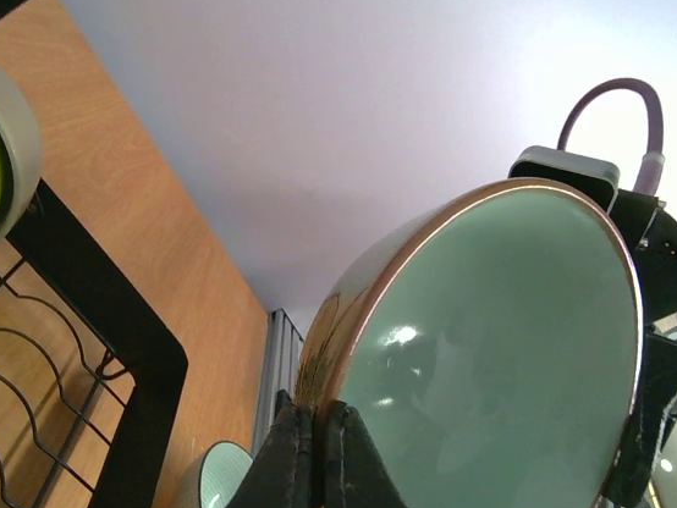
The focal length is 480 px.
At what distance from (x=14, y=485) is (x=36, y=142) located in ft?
0.635

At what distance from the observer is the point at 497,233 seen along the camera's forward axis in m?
0.135

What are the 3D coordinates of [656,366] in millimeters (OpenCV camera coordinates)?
(119, 42, 183)

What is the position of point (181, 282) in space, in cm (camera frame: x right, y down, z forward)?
(-18.9, 3.5, 56.5)

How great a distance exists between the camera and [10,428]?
0.273 m

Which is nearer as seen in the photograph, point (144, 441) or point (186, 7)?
point (144, 441)

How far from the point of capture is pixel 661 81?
74.0 centimetres

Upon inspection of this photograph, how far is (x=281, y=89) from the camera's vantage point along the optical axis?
0.709 m

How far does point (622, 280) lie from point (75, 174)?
0.473m

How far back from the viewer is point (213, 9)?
0.659 metres

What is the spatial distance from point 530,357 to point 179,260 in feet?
1.647

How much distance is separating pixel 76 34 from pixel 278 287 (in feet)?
1.571

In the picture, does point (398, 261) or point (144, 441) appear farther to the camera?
point (144, 441)

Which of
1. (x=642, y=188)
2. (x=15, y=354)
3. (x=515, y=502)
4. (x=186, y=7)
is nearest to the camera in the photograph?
(x=515, y=502)

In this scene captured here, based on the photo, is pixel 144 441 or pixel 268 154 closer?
pixel 144 441

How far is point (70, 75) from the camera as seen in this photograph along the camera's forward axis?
21.20 inches

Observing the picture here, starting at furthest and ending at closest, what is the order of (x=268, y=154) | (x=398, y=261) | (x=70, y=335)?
(x=268, y=154) > (x=70, y=335) > (x=398, y=261)

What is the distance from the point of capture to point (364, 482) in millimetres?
65

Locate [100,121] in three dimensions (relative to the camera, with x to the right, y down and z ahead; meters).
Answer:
(-0.284, -0.158, 0.558)

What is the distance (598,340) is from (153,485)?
0.248m

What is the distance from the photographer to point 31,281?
0.339 meters

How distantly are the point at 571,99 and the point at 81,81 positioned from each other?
0.686 meters

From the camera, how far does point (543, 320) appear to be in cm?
15.5
